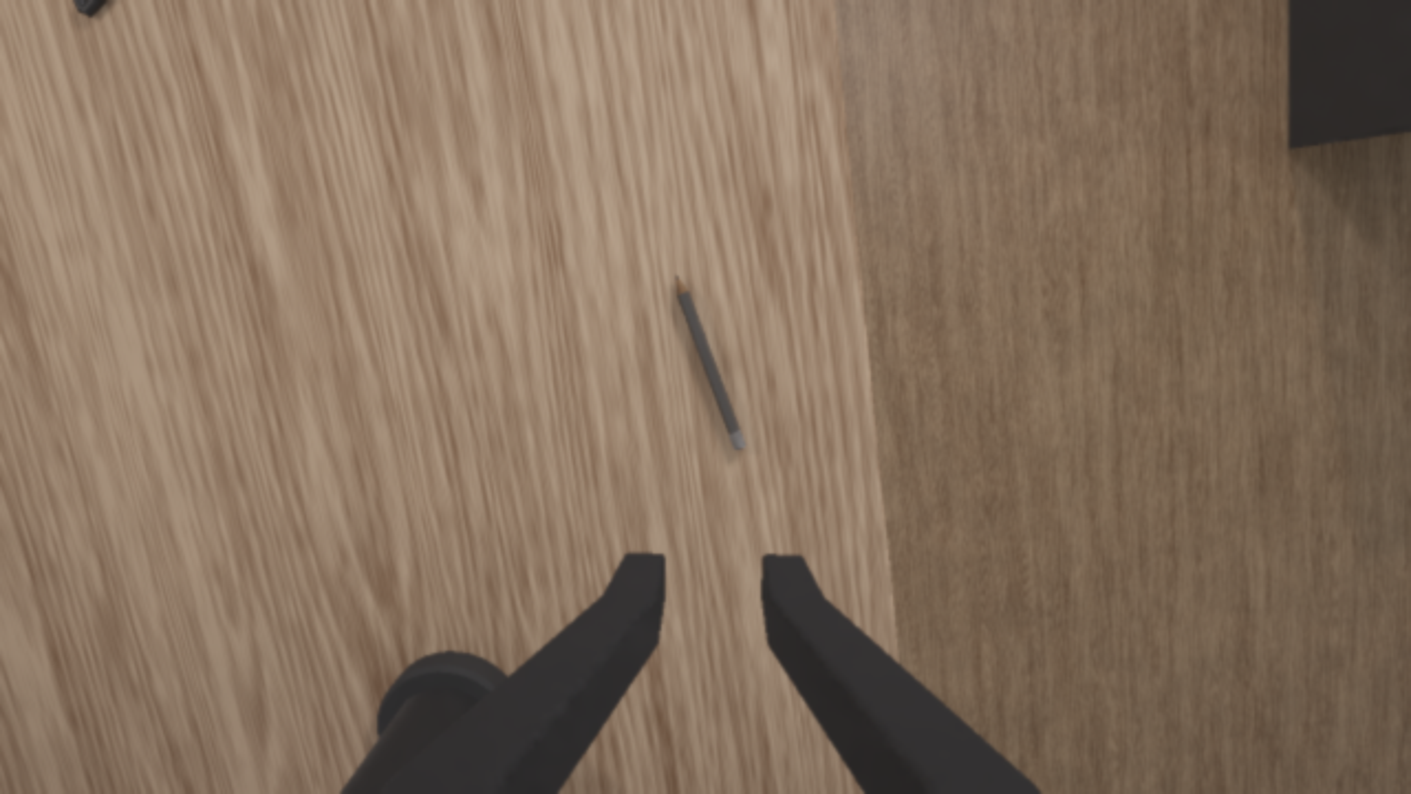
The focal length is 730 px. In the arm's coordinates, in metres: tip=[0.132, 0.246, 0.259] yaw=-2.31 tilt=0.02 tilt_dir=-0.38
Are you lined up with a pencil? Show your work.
Pencil: pixel (708, 365)
Spot straight below the gripper: (717, 383)
Error right in the image ~ -0.005 m
Error up in the image ~ 0.010 m
Image right, in the arm's axes = (cos(yaw), sin(yaw)) = (cos(-2.31), sin(-2.31)) = (-0.674, -0.739)
Image up, in the arm's axes = (-sin(yaw), cos(yaw)) = (0.739, -0.674)
Move = error right * image right + error up * image up = -0.005 * (-0.674, -0.739) + 0.010 * (0.739, -0.674) = (0.011, -0.003) m
Target = tip + move = (0.132, 0.246) + (0.011, -0.003) = (0.143, 0.243) m
Length of the move = sqrt(0.011**2 + (-0.003)**2) = 0.011 m
Lined up (within 0.02 m)? 0.011 < 0.02, so yes
